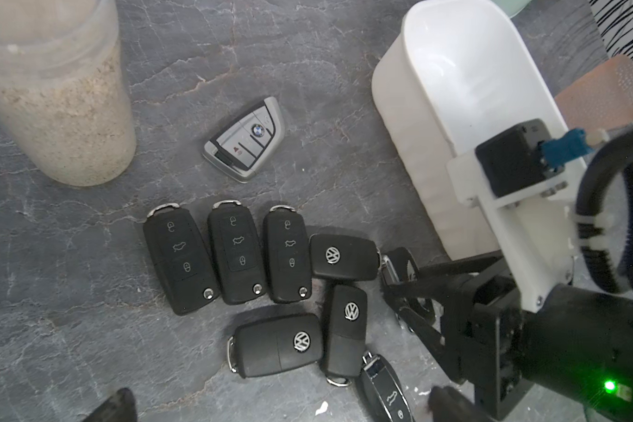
Operator: Should the end effector go left or right so it's aligned with the black flip key at pixel (232, 224)?
Robot: left
Operator: With 0.2 meters more along my pointing direction, would I still be short of the car key fob at pixel (176, 248)?
Robot: no
Operator: To get my fingers lined up with the car key fob at pixel (176, 248), which way and how far do I move sideways?
Robot: left 0.068 meters
Operator: Does the TCP fall short of the black flip key at pixel (232, 224) after 0.3 meters along its heading?
Robot: no
